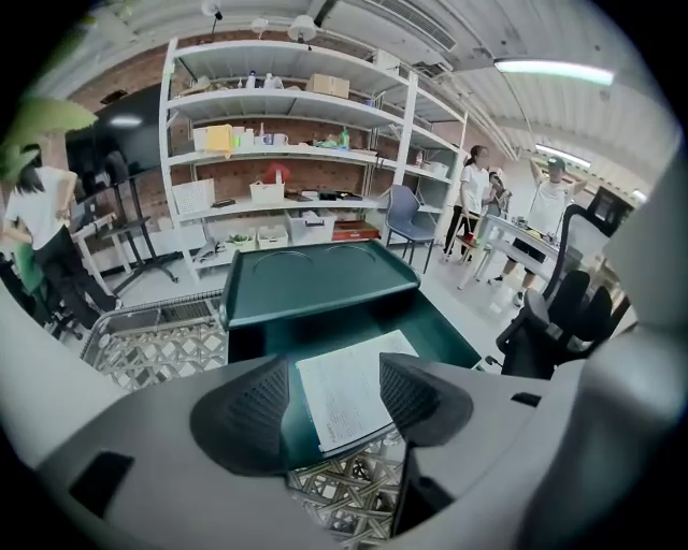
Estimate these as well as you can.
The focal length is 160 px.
(1) Determine whether the point at (392, 143) or the point at (278, 135) is closer to the camera.
Solution: the point at (278, 135)
(2) How much further from the lens than the point at (232, 322) is the point at (448, 245)?
Solution: about 181 cm
(3) distance from camera to the point at (319, 258)?
Solution: about 24 cm
(4) How far away from the viewer does the point at (386, 136) sit?
Solution: about 165 cm
(5) Estimate the distance between the camera and the point at (462, 152).
Solution: about 148 cm
(6) What is the direct line distance between the point at (232, 322) and the point at (448, 245)?
Solution: about 243 cm
